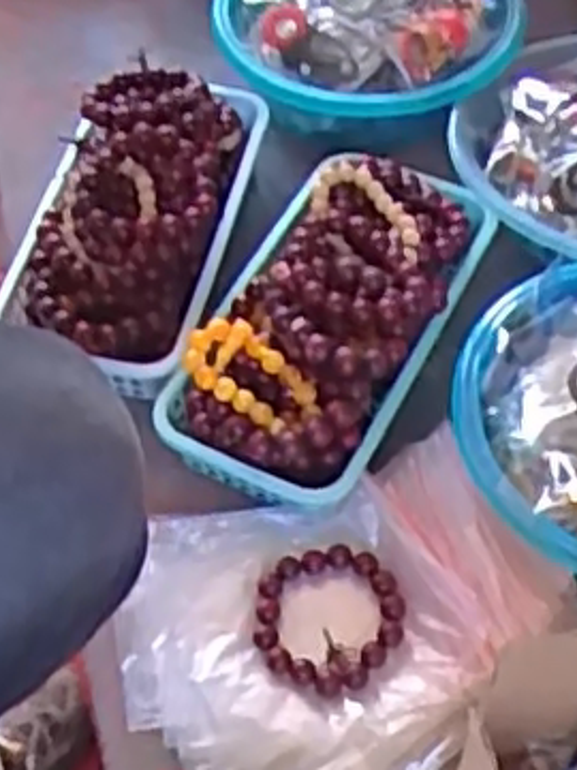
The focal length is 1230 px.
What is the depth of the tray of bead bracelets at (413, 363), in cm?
75.5
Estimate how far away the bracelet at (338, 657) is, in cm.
68.1
